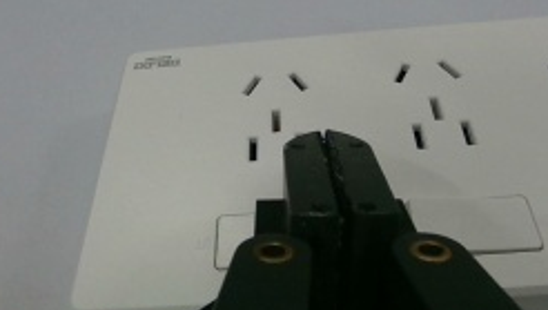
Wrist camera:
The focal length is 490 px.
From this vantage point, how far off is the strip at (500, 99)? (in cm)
Close to 13.1 cm.
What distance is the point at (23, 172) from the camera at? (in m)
0.165 m, roughly.
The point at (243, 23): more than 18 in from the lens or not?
No.
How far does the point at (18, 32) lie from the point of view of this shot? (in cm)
Depth: 21.2 cm.
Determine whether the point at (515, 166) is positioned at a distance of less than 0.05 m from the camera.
No.
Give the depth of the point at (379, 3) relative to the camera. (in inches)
It's about 7.8 in away.
